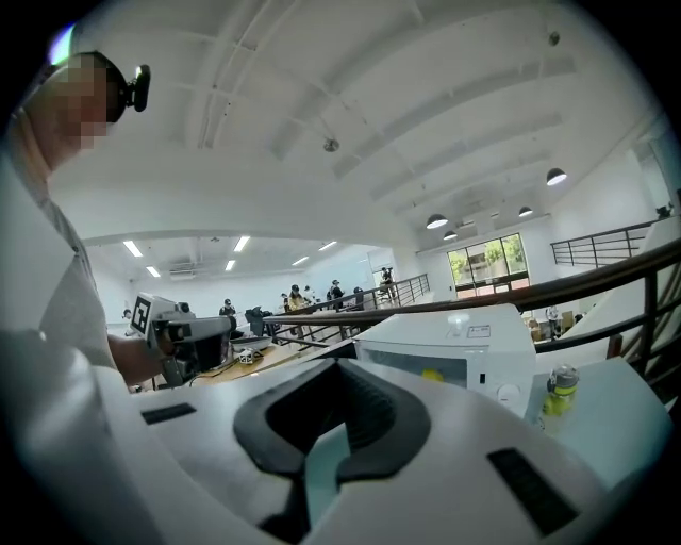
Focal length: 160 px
Question: I want the one farther from the camera, the surface at column 287, row 198 or the surface at column 481, row 335. Answer in JSON.
Answer: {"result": "surface at column 287, row 198"}

Question: Give me the range from the camera to the microwave. I need it in centimeters. Answer in JSON.
Answer: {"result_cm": 25.2}

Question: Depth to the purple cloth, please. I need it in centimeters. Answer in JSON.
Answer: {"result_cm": null}

Question: What's the range from the camera to the surface at column 236, row 217 (centimeters)? Answer in JSON.
Answer: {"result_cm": 179.9}

